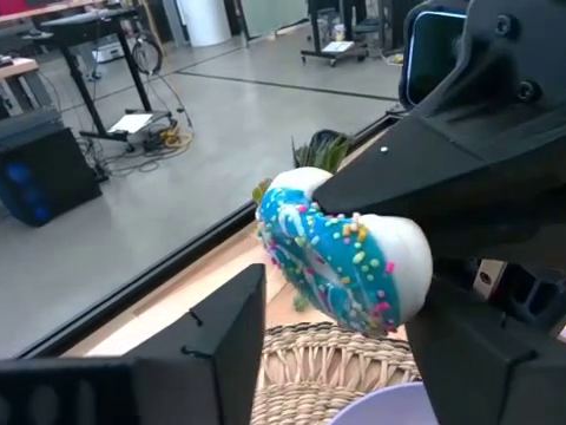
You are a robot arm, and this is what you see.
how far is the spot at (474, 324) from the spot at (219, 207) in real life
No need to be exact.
Roughly 2.1 meters.
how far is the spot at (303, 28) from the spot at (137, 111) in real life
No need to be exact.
Roughly 2.6 meters.
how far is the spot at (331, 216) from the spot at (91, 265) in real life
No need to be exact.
Roughly 2.1 meters.
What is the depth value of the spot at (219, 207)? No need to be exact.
Roughly 2.2 meters.
